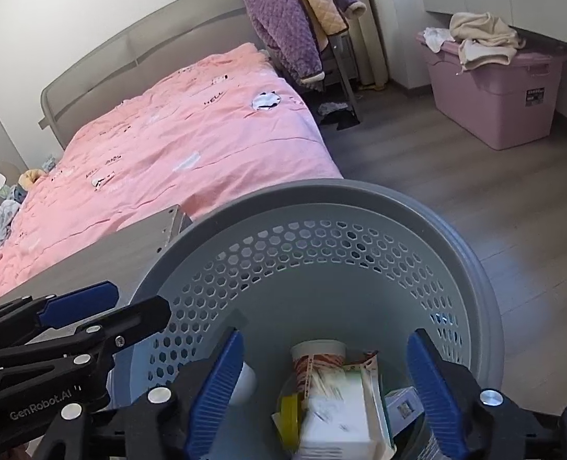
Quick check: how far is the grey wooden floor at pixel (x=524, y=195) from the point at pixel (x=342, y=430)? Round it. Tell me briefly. roughly 114 cm
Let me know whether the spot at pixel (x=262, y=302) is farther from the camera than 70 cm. no
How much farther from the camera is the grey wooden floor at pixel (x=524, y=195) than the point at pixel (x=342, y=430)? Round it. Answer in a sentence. The gap is 70 cm.
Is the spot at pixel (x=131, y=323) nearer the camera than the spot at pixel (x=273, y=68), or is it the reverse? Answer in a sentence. The spot at pixel (x=131, y=323) is closer.
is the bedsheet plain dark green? no, it's pink with some printed patterns
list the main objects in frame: bin, cup, packaging, gripper fingers, bed, storage tub, clothes, chair
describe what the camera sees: A gripper with blue-padded fingers is over a grey perforated bin holding a paper cup and some packaging, with a pink-covered bed and a lidded plastic tub behind it in a bedroom.
